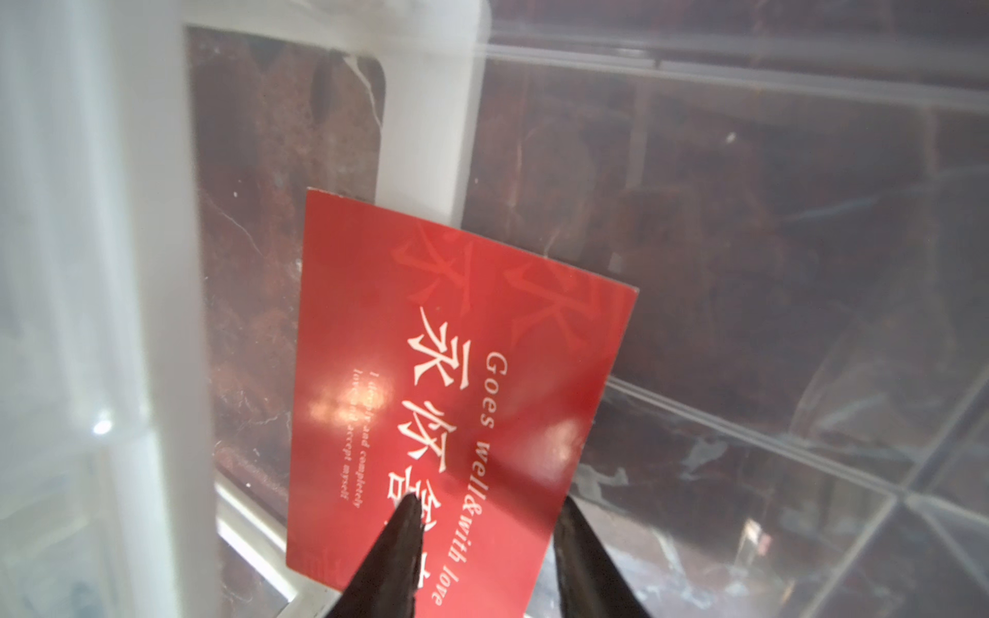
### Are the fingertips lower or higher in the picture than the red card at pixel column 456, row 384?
lower

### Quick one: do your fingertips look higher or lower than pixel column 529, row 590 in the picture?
higher

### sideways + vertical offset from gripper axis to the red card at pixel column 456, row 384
left 0.8 cm; up 2.6 cm

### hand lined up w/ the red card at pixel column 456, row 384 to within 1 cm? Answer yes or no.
no

